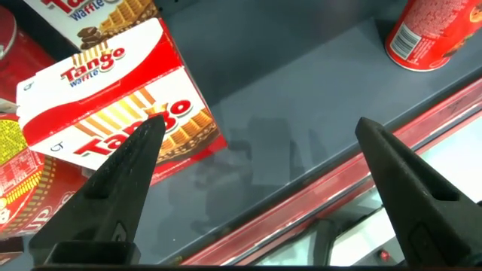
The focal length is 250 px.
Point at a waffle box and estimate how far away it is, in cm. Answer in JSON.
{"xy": [123, 83], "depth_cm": 14.0}
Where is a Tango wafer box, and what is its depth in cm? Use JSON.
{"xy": [89, 21], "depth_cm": 24.7}
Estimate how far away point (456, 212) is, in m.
0.07
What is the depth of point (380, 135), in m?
0.10
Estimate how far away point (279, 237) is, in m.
0.27
